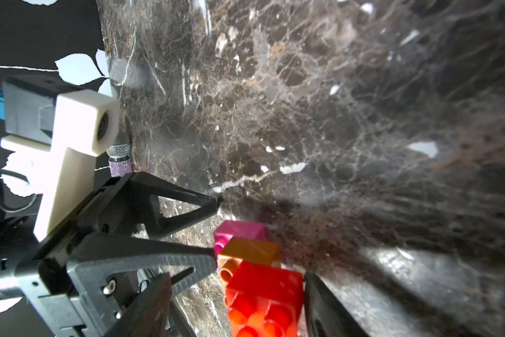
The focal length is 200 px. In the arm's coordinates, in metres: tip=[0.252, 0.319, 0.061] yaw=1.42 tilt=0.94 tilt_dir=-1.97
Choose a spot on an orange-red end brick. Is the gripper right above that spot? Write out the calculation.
Orange-red end brick: at (264, 294)
Going straight down, the gripper lands at: (241, 276)
Offset right in the image: about 0.015 m
Offset up in the image: about 0.002 m
Image right, in the arm's axes = (cos(yaw), sin(yaw)) = (cos(1.42), sin(1.42)) = (0.150, 0.989)
Image up, in the arm's axes = (-sin(yaw), cos(yaw)) = (-0.989, 0.150)
Move = offset right * image right + offset up * image up = 0.015 * (0.150, 0.989) + 0.002 * (-0.989, 0.150) = (0.000, 0.015) m
Goal = tip + move = (0.252, 0.319) + (0.000, 0.015) = (0.252, 0.334) m
Length of the move = sqrt(0.000^2 + 0.015^2) = 0.015 m
Lined up (within 0.02 m)? 0.015 < 0.02, so yes
